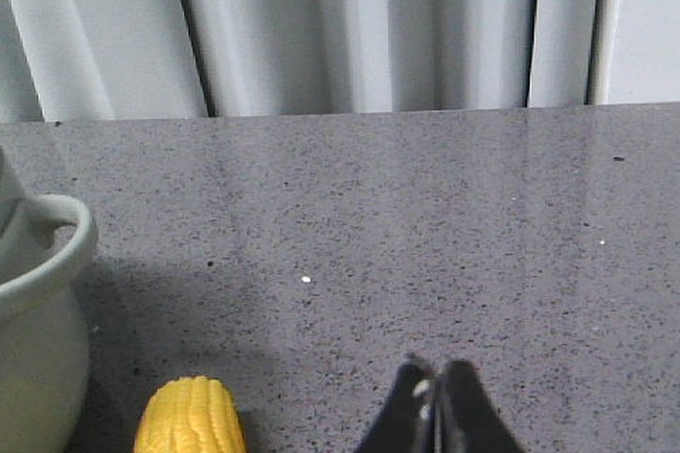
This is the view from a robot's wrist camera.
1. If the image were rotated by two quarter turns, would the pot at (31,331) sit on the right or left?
right
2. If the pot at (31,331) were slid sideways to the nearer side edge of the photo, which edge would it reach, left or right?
left
